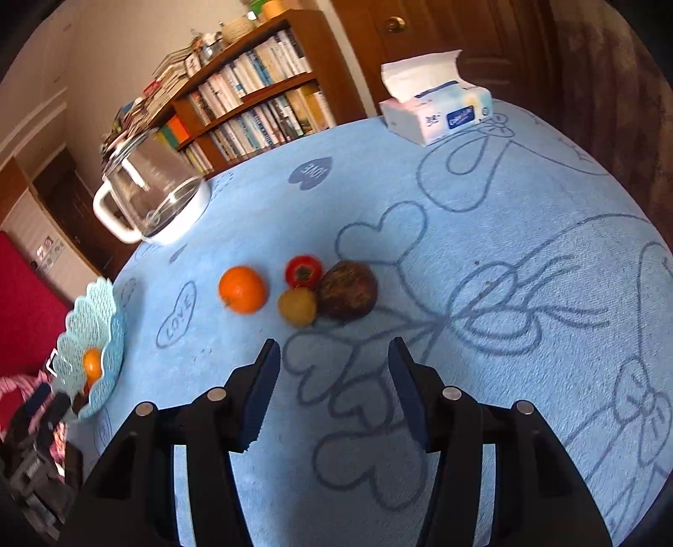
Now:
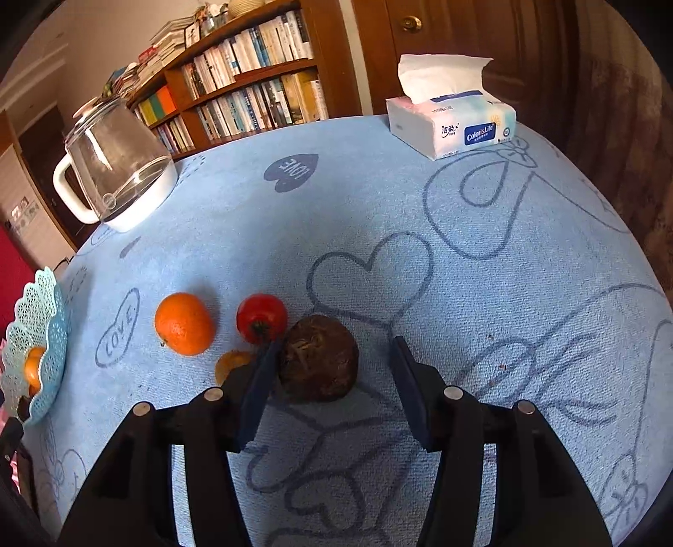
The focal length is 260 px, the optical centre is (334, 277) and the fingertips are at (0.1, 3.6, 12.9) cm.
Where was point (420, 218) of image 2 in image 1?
[415, 190]
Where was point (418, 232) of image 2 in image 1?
[414, 200]
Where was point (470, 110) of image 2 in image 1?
[448, 99]
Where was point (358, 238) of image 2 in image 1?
[369, 211]
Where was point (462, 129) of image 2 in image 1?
[444, 116]
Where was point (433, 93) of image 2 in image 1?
[416, 90]
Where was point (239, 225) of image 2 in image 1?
[276, 218]
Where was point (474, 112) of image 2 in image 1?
[451, 100]
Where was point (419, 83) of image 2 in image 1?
[403, 84]
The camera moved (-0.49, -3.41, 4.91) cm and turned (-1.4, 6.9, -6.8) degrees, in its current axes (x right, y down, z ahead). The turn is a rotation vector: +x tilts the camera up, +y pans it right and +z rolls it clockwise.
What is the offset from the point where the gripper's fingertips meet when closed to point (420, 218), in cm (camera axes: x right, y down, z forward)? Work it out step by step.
Match in image 1: (415, 190)
Lens distortion: too large to triangulate
Depth by eye ≈ 17.1 cm
Right of the camera ≈ 6.0 cm
Down from the camera ≈ -4.1 cm
From the fingertips = (right, down, depth) - fingertips = (6.0, -4.1, 17.1) - (0.1, 3.6, 12.9) = (5.9, -7.7, 4.2) cm
Between the fingers? no
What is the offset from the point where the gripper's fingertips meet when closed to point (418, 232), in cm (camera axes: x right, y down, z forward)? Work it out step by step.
Match in image 1: (414, 200)
Lens distortion: too large to triangulate
Depth by eye ≈ 16.3 cm
Right of the camera ≈ 5.5 cm
Down from the camera ≈ -2.9 cm
From the fingertips = (right, down, depth) - fingertips = (5.5, -2.9, 16.3) - (0.1, 3.6, 12.9) = (5.4, -6.5, 3.4) cm
Between the fingers? no
